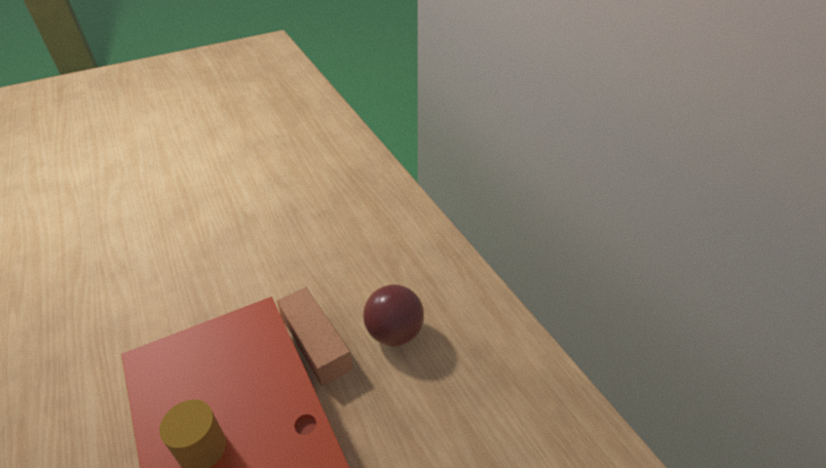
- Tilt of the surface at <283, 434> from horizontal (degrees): 0
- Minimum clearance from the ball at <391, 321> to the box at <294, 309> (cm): 2.9
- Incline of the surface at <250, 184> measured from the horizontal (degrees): 0
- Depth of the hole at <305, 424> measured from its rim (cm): 0.8
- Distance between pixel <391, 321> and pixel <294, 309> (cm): 11.4
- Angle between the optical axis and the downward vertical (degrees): 47
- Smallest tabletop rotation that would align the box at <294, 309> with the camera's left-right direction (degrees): 57
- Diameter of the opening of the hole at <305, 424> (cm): 1.9
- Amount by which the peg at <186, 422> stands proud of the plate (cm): 4.3
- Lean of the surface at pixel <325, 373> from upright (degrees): 0
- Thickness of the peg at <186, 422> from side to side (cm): 4.0
